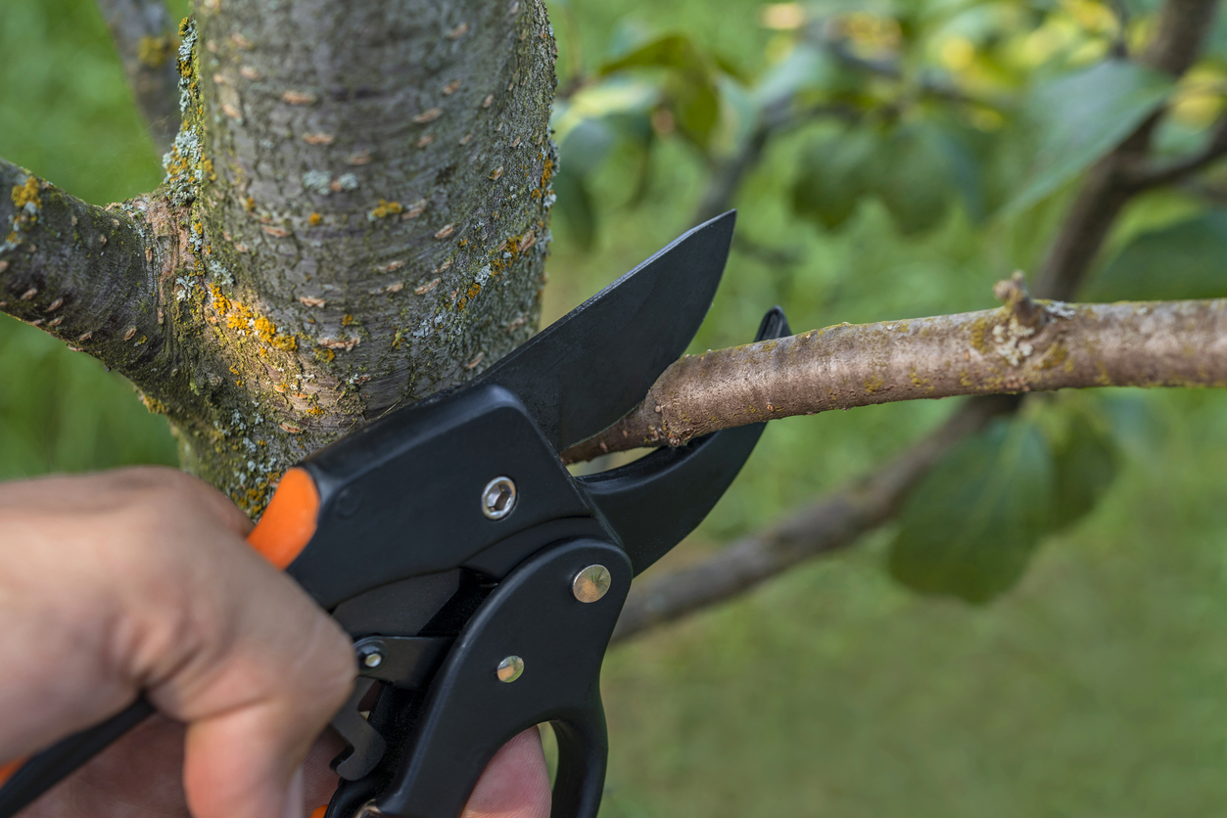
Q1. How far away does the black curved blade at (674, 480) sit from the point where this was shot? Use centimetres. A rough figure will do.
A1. 20 centimetres.

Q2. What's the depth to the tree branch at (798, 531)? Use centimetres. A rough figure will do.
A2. 35 centimetres.

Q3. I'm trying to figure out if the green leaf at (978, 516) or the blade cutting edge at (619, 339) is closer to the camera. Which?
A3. The blade cutting edge.

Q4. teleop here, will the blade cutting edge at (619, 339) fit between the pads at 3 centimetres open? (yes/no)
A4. Yes.

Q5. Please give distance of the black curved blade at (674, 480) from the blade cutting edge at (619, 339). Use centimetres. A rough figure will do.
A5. 3 centimetres.

